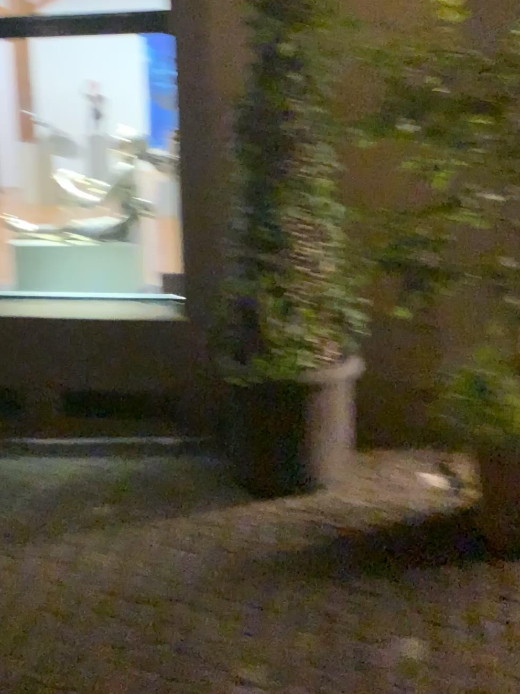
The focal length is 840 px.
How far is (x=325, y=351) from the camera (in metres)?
3.30

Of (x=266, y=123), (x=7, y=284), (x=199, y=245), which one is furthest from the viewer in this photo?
(x=7, y=284)

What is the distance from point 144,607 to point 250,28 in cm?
232

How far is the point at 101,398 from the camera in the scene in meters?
4.22

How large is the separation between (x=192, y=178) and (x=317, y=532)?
5.18ft

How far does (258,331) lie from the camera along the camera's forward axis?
11.3 feet

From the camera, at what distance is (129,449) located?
392 cm

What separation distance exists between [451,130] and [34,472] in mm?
2330

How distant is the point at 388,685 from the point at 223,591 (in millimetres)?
662

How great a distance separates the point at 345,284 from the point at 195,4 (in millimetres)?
1388

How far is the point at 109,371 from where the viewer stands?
4156 mm

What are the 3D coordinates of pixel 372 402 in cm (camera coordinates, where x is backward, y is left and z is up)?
(-376, -50, -24)

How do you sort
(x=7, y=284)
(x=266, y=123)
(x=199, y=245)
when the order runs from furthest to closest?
1. (x=7, y=284)
2. (x=199, y=245)
3. (x=266, y=123)

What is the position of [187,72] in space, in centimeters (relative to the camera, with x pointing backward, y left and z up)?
(-354, 31, 119)

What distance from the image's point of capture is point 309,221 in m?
3.24

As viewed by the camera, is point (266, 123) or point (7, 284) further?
point (7, 284)

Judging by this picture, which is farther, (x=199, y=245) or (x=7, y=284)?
(x=7, y=284)

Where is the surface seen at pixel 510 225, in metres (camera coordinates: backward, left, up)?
(-3.46, -1.02, 0.50)

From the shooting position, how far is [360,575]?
114 inches

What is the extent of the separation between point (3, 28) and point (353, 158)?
176cm

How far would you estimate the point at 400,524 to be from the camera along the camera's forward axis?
313cm

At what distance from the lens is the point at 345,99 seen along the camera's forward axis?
3.38 meters
